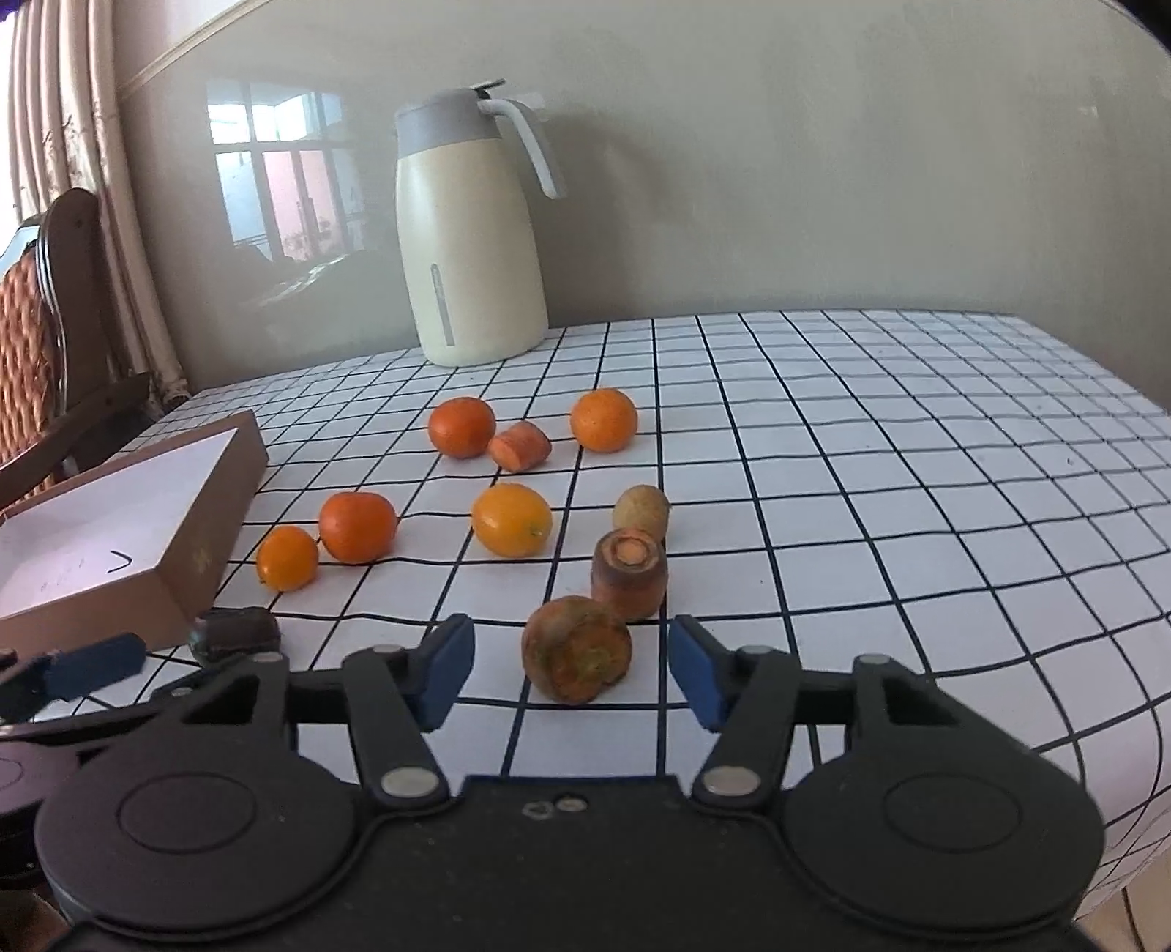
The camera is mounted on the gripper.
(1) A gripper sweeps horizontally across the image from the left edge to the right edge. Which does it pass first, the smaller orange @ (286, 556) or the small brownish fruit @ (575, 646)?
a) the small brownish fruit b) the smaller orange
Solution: b)
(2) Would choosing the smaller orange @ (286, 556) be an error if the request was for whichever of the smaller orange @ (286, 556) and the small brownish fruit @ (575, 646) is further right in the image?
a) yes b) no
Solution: a)
